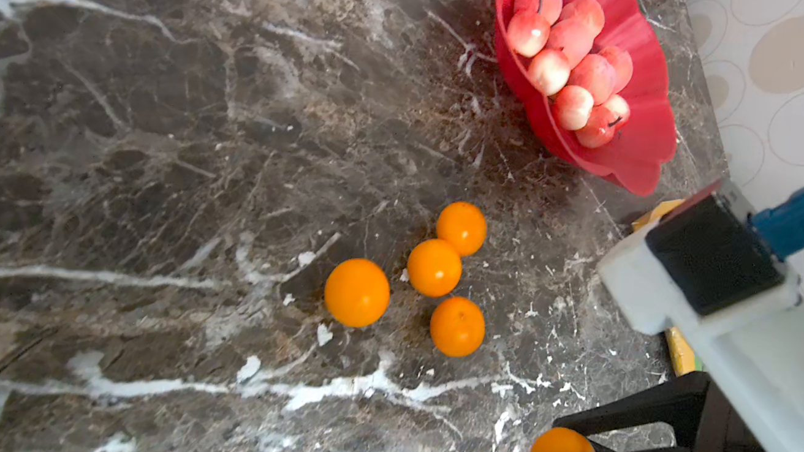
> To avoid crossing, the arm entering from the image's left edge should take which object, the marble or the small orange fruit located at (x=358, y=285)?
the marble
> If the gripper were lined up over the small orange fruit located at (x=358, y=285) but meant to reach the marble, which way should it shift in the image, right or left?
left
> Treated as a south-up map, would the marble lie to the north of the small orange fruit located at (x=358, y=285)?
no
